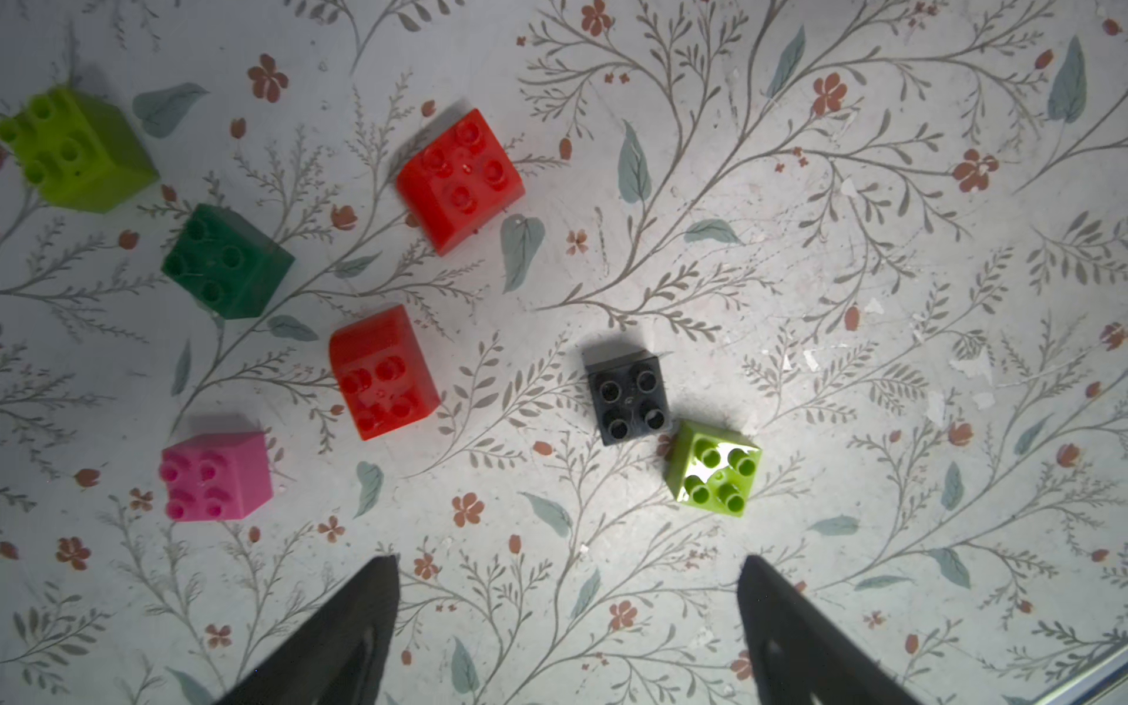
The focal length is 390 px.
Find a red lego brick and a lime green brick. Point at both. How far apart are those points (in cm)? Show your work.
Red lego brick: at (460, 182), depth ≈ 15.7 cm
Lime green brick: at (714, 461), depth ≈ 17.1 cm
Difference in the image plane ≈ 15.2 cm
Depth difference = 17.1 − 15.7 = 1.4 cm
Total distance = √(difference in the image plane² + depth difference²) = √(15.2² + 1.4²) = 15.3 cm
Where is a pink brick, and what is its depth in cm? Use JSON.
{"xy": [213, 468], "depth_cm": 16.9}
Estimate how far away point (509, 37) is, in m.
0.167
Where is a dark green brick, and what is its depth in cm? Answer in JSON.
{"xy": [225, 260], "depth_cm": 15.7}
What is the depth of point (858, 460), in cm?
19.4
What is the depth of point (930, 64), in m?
0.171
